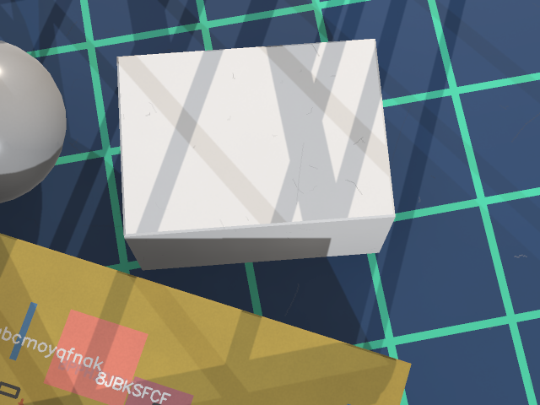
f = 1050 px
Pixel [7, 126] lies at roughly 15.5 in from the camera.
Pixel [180, 186] and the box at [253, 154] sit about 1.2 in from each other.
The box at [253, 154] appears at a camera distance of 15.3 in.
Pixel [48, 346] lies at roughly 14.2 in from the camera.
Measured from the camera, pixel [457, 185] is 17.7 in away.
Pixel [348, 248] lies at a distance from pixel [457, 185] of about 2.3 in.
The camera's distance to pixel [186, 342] comes out to 14.2 in.
